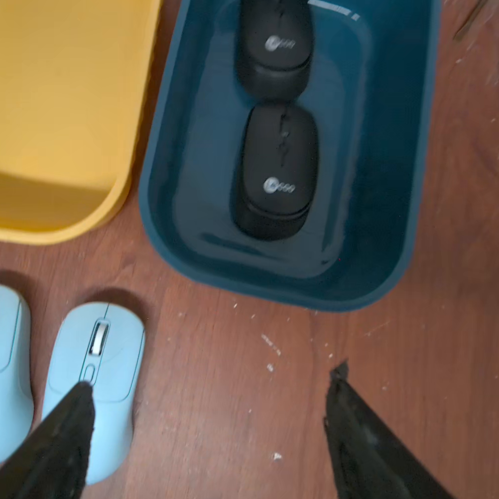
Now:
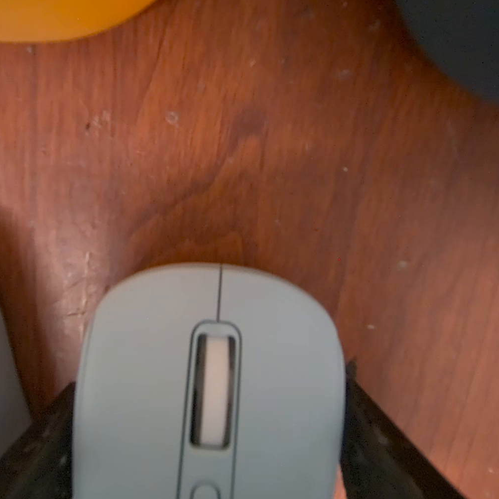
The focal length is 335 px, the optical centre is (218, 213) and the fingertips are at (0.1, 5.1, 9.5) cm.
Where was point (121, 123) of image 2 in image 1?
[87, 256]
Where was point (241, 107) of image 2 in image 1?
[127, 255]
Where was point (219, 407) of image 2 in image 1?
[99, 344]
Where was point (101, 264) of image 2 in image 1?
[72, 303]
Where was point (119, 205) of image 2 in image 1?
[82, 284]
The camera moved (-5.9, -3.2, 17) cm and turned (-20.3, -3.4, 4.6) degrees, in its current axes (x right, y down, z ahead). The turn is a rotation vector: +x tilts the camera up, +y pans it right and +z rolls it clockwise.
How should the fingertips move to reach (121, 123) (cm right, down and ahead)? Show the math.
In image 1: (87, 256)
Lens distortion: small, but non-square pixels can throw off triangulation
Estimated depth ≈ 8.1 cm
Right of the camera ≈ -2.3 cm
Down from the camera ≈ -2.0 cm
From the fingertips = (right, down, depth) − fingertips = (-2.3, -2.0, 8.1) − (0.1, 5.1, 9.5) = (-2.4, -7.1, -1.4) cm
Is that point where the fingertips would close? no
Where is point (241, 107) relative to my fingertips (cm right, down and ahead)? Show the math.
In image 1: (127, 255)
Lens distortion: small
With the camera's turn undone = (127, 255) rotated by (20.3, 3.4, -4.6) degrees = (146, 142)
Parallax in x = 146 − 241 = -95 px
Pixels from centre = 146 − 218 = -72 px
Depth = (focal length × move right − pixels from centre × move ahead) ÷ parallax = (335 × (-5.9) − (-72) × 17) ÷ (-95) = (-1976.5 − (-1224)) ÷ (-95) = -752.5 ÷ (-95) = 7.9 cm
Right of the camera ≈ 0.6 cm
Down from the camera ≈ -2.3 cm
From the fingertips = (right, down, depth) − fingertips = (0.6, -2.3, 7.9) − (0.1, 5.1, 9.5) = (0.5, -7.4, -1.6) cm
Is that point where the fingertips would close? no
